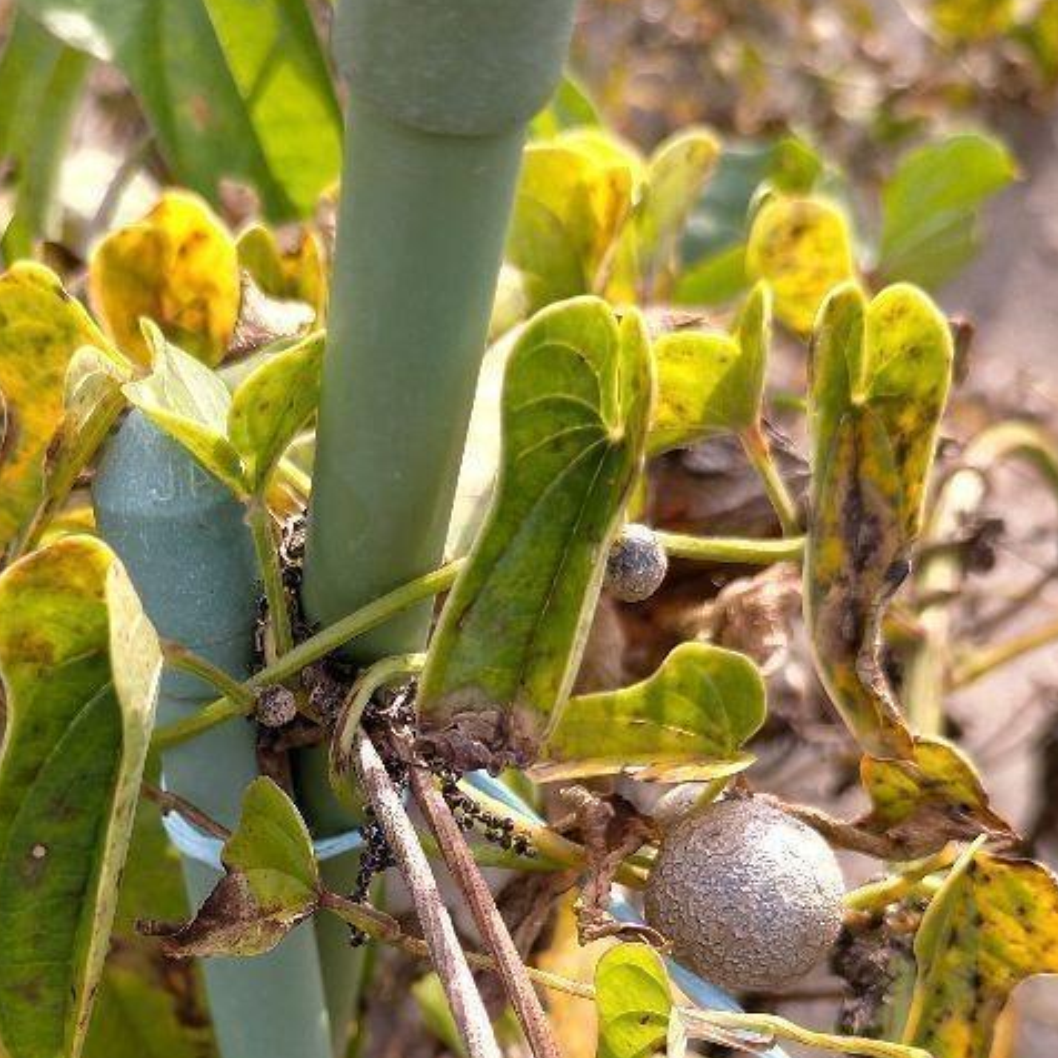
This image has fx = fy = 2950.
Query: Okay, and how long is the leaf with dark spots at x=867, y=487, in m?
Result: I'd say 0.059 m.
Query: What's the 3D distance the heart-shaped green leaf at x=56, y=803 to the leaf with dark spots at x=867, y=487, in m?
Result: Best guess: 0.117 m.
